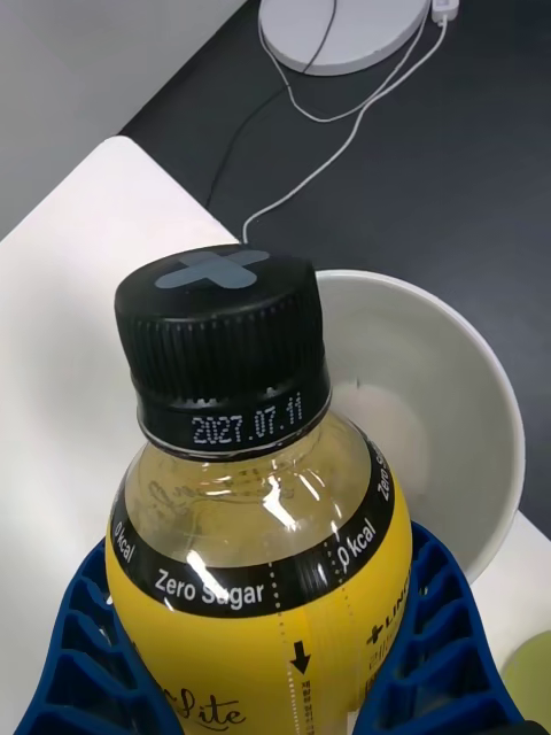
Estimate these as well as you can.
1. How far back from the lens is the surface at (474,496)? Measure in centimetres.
The distance between the lens and the surface at (474,496) is 28.1 cm.
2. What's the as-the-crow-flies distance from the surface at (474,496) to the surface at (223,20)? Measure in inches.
Taking depth into account, the surface at (474,496) and the surface at (223,20) are 77.8 in apart.
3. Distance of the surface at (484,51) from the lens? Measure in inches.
The camera is separated from the surface at (484,51) by 54.5 in.
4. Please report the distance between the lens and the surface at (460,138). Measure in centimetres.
Measured from the camera, the surface at (460,138) is 133.1 cm away.
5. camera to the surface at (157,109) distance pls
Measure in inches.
Measured from the camera, the surface at (157,109) is 65.7 in away.
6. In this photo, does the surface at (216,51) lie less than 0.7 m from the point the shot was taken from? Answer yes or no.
No
